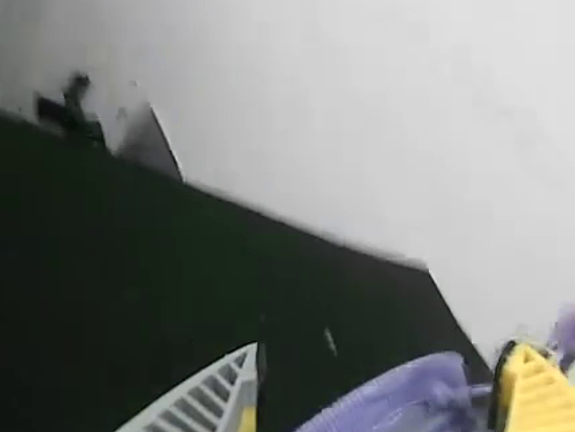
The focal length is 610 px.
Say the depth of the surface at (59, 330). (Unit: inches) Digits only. 14.1
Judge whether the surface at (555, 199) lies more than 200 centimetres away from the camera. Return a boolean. False
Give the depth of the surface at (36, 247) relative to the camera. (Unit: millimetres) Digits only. 394
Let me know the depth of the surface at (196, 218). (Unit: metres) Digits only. 0.536
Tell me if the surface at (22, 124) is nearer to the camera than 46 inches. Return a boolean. True
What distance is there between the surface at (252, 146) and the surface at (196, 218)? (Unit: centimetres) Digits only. 65.2
